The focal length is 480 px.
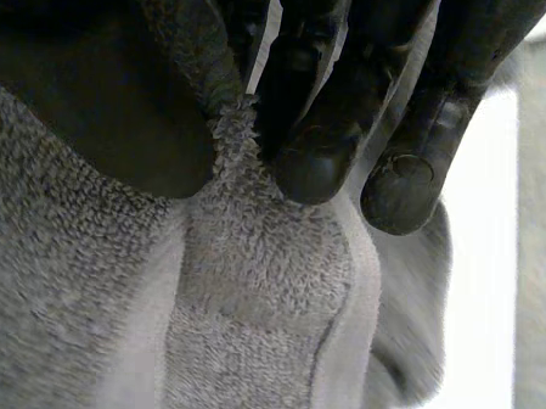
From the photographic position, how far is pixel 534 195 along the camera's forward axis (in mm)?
700

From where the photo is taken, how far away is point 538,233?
664 mm

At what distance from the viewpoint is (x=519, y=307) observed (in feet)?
2.034

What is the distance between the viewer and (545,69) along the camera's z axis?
2.674 feet

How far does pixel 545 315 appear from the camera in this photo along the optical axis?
0.598 meters

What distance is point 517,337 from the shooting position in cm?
60.0

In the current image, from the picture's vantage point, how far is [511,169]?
69.6 cm

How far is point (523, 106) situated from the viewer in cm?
79.8

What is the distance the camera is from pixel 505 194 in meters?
0.658
